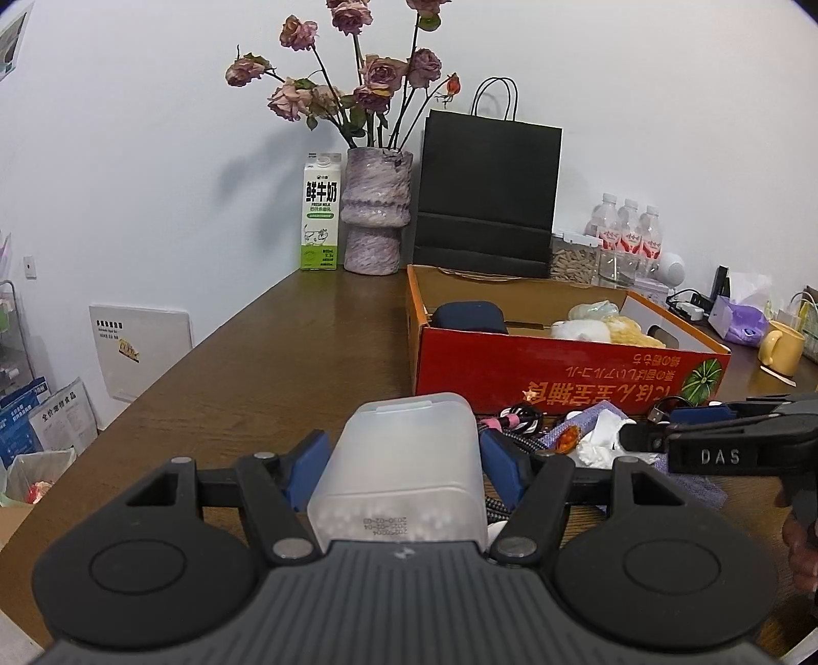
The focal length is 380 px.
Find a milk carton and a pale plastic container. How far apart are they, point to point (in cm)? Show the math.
Milk carton: at (322, 169), depth ~ 66.5 cm
Pale plastic container: at (402, 477), depth ~ 11.1 cm
Gap in the image plane ~ 40.3 cm
Depth gap = 66.5 - 11.1 = 55.4 cm
Straight-line distance = sqrt(gap in the image plane**2 + depth gap**2) = sqrt(40.3**2 + 55.4**2) = 68.5 cm
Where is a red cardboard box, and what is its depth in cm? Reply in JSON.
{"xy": [495, 370], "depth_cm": 28.2}
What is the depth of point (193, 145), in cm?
73.2
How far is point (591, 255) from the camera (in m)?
0.684
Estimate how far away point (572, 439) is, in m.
0.243
